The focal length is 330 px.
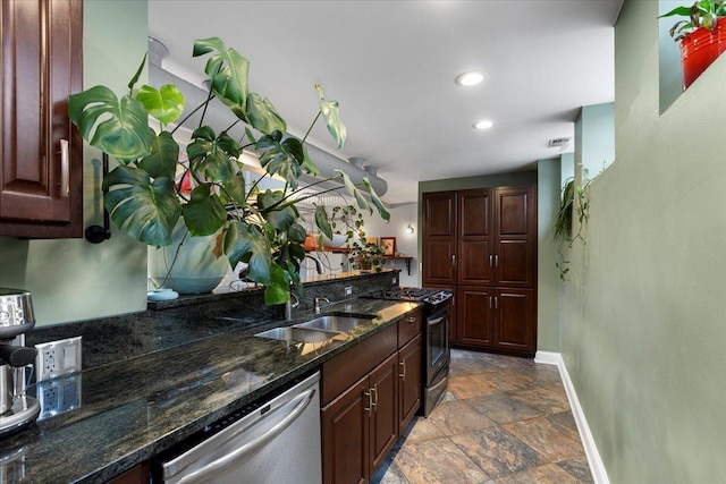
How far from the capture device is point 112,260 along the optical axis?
1289 mm

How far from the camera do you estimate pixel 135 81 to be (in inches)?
40.9

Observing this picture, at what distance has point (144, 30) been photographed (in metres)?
1.37

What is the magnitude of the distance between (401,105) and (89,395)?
8.11 feet

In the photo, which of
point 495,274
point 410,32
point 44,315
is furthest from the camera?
point 495,274

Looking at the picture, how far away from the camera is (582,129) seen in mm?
2654

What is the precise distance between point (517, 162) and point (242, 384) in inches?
167

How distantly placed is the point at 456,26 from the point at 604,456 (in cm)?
250

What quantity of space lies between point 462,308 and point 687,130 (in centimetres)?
389

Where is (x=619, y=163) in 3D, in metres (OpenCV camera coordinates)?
(1.25, -0.38, 1.63)

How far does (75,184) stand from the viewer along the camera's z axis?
95 cm

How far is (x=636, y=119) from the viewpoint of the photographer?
4.64 feet

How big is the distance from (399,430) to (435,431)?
443mm

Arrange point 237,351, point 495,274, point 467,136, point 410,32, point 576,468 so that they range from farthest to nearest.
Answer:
point 495,274 → point 467,136 → point 576,468 → point 410,32 → point 237,351

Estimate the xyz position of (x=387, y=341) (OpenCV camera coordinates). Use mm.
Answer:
(156, 638, 2135)

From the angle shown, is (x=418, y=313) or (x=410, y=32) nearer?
(x=410, y=32)

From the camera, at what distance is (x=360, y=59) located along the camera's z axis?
1980mm

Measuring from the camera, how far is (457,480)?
2049 mm

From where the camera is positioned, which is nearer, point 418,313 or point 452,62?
point 452,62

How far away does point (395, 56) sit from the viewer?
194 cm

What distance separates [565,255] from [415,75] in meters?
2.64

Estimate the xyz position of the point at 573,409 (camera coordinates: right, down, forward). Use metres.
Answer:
(1.79, 1.43, 2.84)

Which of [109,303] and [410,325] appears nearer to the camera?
[109,303]
